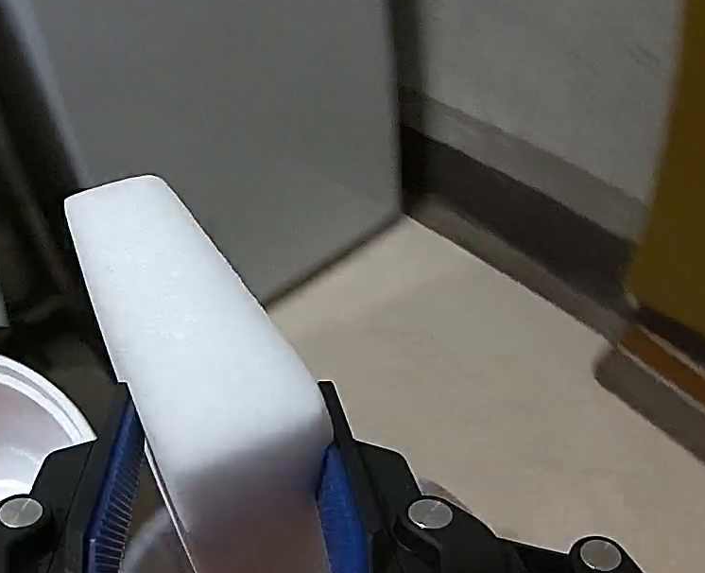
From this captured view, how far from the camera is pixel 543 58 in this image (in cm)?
75.5

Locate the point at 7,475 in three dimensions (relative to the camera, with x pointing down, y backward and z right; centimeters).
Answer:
(8.6, -21.3, -14.6)

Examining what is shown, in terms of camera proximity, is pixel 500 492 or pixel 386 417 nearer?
pixel 500 492

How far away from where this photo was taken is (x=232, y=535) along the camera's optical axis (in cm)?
10.8

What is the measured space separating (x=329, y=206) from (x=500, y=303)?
31.2 centimetres

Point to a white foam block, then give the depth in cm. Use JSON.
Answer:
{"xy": [197, 371], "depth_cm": 10.9}

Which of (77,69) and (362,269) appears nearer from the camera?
(77,69)

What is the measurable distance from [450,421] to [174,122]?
0.52 meters

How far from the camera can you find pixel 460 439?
0.73m

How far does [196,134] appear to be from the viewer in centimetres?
67.3

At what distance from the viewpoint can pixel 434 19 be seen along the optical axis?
85.5 cm

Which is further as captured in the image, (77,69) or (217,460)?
(77,69)

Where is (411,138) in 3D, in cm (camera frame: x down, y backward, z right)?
(-26.7, -104.7, 11.4)

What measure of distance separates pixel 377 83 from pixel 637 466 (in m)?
0.66

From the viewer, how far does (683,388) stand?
0.74 meters

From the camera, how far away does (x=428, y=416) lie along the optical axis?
30.09 inches

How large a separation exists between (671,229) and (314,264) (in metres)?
0.56

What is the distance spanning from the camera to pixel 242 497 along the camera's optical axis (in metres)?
0.10
